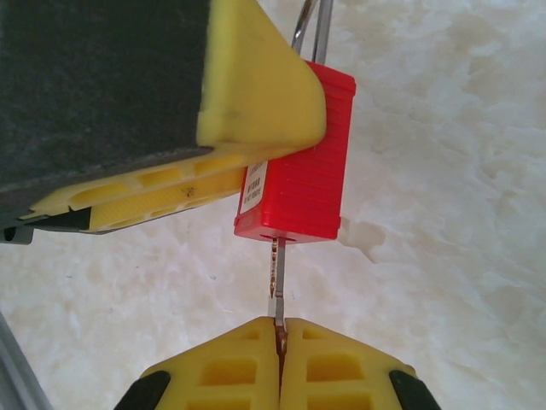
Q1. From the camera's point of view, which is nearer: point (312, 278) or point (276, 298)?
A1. Going with point (276, 298).

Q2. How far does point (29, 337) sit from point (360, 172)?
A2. roughly 35.0 cm

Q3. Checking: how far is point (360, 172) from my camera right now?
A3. Roughly 28.7 cm.

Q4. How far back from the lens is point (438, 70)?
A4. 30.1 cm.

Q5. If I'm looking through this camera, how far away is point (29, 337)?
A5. Roughly 32.2 cm.

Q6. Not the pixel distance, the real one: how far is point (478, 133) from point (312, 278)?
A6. The distance is about 17.7 cm.

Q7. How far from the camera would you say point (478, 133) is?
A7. Approximately 26.9 cm.

